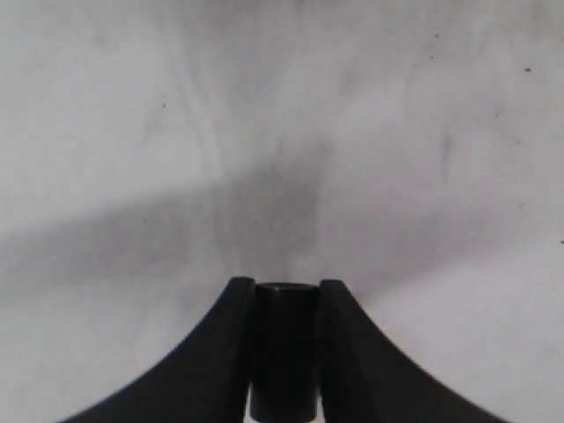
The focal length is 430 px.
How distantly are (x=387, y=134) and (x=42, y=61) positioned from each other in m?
0.100

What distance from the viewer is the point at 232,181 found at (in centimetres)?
13.3

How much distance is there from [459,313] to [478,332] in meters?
0.013

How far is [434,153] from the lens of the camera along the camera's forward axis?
14.5cm

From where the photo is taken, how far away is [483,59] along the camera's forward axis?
0.462ft

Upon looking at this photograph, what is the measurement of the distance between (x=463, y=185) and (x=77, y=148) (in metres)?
0.123

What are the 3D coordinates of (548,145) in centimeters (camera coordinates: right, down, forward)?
(9.4, -1.6, 15.5)

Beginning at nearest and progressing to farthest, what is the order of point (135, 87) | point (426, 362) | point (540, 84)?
1. point (135, 87)
2. point (540, 84)
3. point (426, 362)

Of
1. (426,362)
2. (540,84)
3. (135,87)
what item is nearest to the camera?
(135,87)

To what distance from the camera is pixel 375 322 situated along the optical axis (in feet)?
0.517

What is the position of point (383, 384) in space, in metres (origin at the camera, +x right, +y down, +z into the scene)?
(0.016, 0.031, 0.070)

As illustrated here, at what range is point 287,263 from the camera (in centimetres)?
14.4

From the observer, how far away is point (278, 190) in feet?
0.449

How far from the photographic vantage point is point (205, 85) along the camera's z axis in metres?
0.124

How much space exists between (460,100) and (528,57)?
0.088 ft

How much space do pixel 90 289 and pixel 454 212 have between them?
0.400ft

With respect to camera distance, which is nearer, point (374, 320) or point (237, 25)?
point (237, 25)

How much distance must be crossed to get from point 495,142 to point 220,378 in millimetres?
124

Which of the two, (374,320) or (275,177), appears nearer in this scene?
(275,177)

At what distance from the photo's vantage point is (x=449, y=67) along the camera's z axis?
0.456 feet

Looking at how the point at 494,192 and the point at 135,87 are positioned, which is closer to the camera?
the point at 135,87

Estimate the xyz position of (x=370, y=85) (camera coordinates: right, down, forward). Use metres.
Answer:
(0.027, -0.033, 0.135)

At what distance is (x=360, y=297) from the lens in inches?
6.04
